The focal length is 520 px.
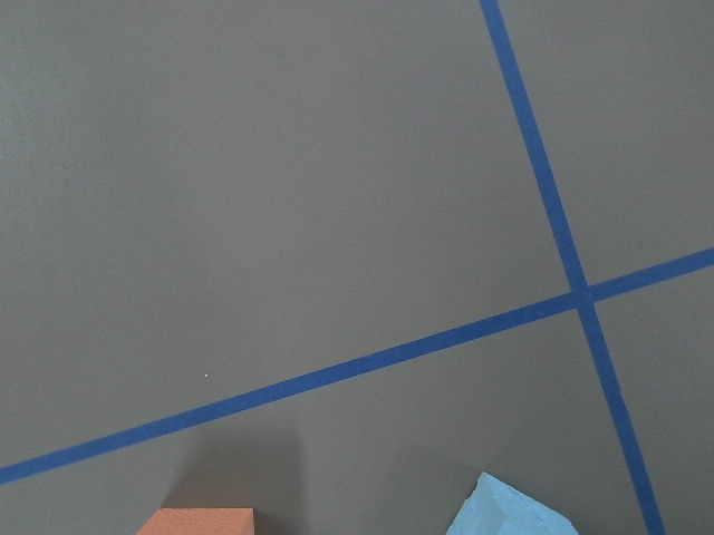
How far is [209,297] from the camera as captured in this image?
32.1cm

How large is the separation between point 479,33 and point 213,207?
0.192 m

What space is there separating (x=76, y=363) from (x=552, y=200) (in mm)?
311

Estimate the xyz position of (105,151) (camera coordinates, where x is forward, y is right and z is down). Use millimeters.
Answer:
(323, -157, -74)

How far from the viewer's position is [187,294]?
0.322m

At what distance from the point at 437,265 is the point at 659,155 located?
0.147m

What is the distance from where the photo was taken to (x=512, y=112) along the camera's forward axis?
311 mm

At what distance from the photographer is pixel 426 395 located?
31.6 cm

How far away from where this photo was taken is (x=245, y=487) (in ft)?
1.056

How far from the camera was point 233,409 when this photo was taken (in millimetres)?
321

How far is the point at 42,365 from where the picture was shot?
1.072ft

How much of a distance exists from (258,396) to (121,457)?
0.315 ft

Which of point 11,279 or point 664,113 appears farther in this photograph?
point 11,279

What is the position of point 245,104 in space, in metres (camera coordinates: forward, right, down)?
(0.318, -0.068, -0.102)

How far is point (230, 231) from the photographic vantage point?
0.320 m

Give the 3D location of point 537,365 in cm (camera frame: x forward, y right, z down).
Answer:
(31.2, 10.9, 5.8)

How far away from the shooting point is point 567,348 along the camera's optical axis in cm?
31.1

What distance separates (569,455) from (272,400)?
183mm

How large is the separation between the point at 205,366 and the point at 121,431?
6.9 cm
